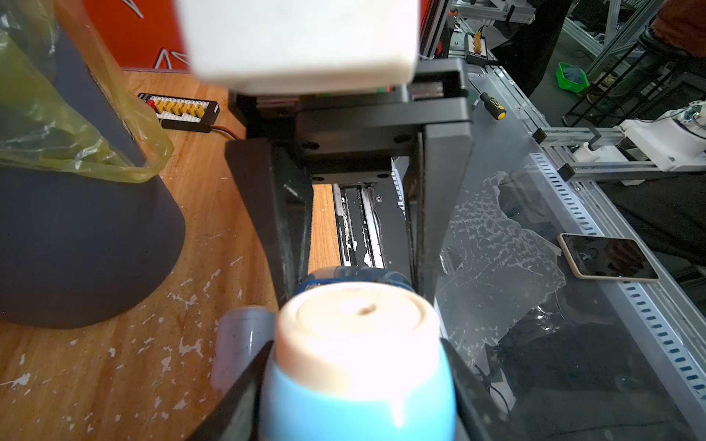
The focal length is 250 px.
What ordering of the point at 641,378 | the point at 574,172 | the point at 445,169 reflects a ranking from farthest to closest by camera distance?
the point at 574,172 → the point at 641,378 → the point at 445,169

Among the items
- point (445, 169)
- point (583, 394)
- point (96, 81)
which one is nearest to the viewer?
point (445, 169)

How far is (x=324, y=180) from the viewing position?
149 millimetres

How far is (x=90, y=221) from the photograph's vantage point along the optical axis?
0.207 meters

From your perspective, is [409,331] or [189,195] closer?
[409,331]

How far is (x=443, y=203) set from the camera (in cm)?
9.7

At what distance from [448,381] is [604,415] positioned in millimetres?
423

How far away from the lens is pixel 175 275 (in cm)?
32.9

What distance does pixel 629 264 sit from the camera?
428 mm

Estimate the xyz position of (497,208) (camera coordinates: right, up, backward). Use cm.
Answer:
(26.4, 0.8, -46.7)

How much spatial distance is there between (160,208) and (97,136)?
0.404 ft

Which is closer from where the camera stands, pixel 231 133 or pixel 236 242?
pixel 236 242

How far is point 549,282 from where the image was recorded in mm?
399

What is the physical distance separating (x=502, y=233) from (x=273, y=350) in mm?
462

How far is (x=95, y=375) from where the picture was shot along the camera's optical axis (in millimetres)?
265

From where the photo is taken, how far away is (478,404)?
0.061 meters

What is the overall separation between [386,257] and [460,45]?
2.379 feet

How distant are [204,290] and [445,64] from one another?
0.358m

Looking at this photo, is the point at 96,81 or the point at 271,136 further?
the point at 96,81

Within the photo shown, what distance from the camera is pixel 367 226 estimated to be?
1.350 ft

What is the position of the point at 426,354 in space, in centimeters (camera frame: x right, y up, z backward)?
(1.7, -3.3, -6.2)

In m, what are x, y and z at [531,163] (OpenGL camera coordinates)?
(0.387, 0.103, -0.550)

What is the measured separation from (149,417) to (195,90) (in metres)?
0.537
